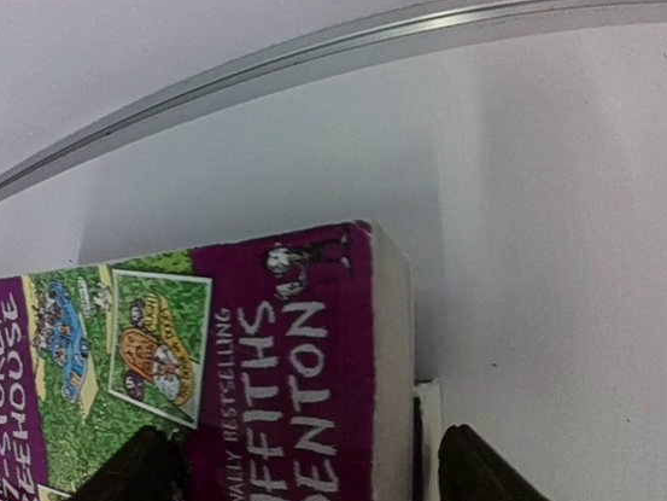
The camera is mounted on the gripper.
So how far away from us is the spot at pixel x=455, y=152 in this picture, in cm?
13.5 centimeters

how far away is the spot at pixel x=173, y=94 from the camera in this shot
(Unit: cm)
22.9 centimeters

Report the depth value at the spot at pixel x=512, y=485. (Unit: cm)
6.9 centimeters

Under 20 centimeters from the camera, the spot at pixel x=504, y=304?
Yes

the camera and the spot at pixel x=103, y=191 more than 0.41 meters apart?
No

